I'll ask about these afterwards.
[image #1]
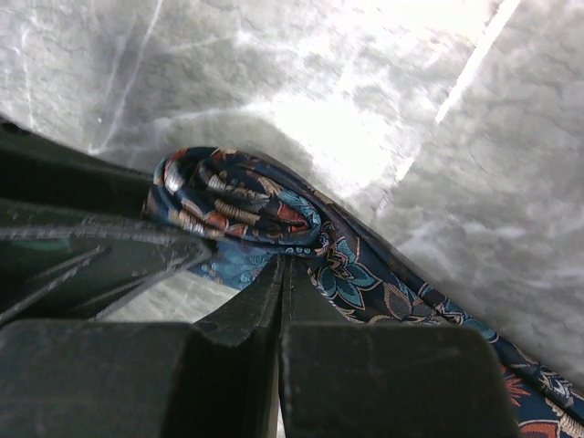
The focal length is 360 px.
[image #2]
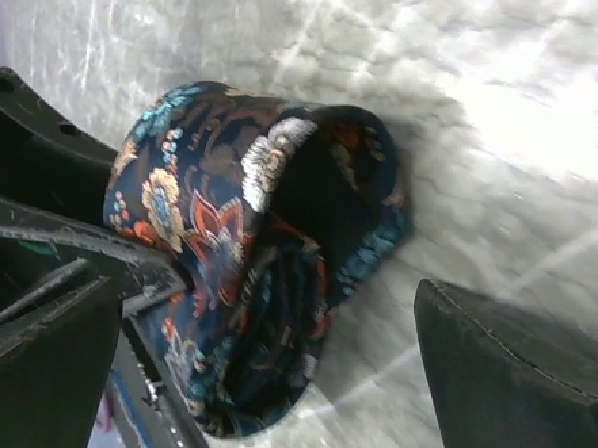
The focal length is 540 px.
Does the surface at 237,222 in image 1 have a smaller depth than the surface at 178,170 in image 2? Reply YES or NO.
YES
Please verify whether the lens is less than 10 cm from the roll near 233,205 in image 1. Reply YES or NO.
NO
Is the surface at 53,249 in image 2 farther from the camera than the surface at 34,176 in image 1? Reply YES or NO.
YES
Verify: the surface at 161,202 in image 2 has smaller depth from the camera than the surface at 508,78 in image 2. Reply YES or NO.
NO
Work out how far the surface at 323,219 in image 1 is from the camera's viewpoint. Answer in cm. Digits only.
14.3
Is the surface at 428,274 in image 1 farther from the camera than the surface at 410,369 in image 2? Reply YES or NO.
NO
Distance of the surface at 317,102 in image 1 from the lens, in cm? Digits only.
13.7
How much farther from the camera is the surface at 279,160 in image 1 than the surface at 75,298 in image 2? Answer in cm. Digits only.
2.9
